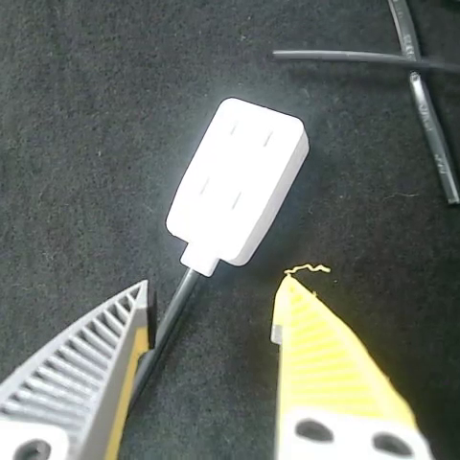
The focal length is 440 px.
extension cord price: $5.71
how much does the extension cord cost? $5.71
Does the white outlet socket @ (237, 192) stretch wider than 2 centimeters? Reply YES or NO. YES
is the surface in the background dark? yes, it's dark
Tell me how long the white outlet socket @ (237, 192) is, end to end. 4.8 centimeters
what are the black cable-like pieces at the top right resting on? they're lying on the dark, fabric-like surface.
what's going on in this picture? a gripper with one grey and one yellow ribbed finger is over a dark, fabric-like surface with a white outlet block on a dark cord and a couple of black cable-like pieces.
